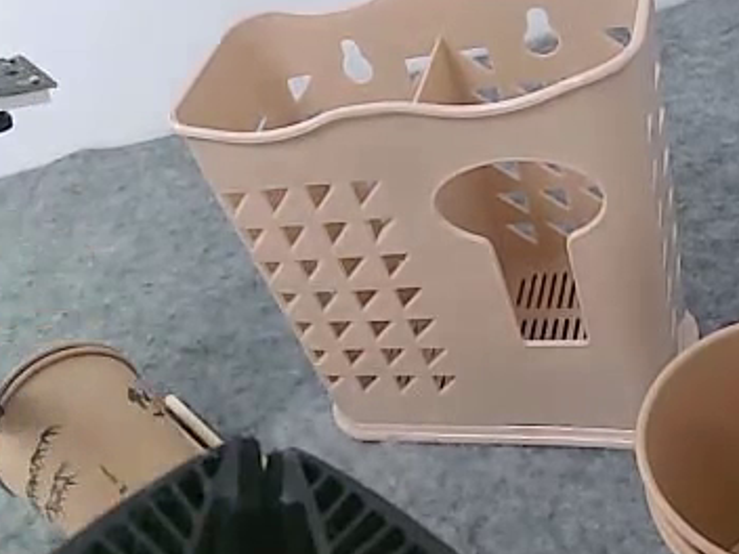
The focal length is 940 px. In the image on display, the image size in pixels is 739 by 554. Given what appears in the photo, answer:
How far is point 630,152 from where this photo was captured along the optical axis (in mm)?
264

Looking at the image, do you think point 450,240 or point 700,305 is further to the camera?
point 700,305

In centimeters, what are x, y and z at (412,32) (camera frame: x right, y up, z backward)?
(1.5, 8.4, -32.9)

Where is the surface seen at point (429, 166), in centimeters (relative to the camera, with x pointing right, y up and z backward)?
(1.7, 3.2, -27.7)

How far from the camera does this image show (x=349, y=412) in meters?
0.381

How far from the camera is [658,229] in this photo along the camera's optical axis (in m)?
0.289

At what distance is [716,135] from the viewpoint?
46.0cm

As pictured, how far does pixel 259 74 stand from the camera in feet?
1.139

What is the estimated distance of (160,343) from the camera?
0.480 metres

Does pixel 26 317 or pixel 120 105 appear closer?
pixel 26 317

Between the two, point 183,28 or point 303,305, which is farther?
point 183,28

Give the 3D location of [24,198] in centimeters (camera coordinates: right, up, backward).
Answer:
(-23.6, 5.4, -64.3)

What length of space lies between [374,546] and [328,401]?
11.97 inches

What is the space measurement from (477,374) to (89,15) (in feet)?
1.266

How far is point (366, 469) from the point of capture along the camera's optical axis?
0.377m

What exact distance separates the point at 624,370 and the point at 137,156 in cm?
41.2

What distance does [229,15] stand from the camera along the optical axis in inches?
23.11

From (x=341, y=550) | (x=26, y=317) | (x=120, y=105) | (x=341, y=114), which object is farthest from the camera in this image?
(x=120, y=105)

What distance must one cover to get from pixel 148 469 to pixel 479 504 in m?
0.124

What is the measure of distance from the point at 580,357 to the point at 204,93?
0.155 m

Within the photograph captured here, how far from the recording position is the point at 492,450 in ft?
1.194

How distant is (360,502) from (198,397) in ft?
1.082

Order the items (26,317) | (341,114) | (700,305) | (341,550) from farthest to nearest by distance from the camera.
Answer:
(26,317)
(700,305)
(341,114)
(341,550)
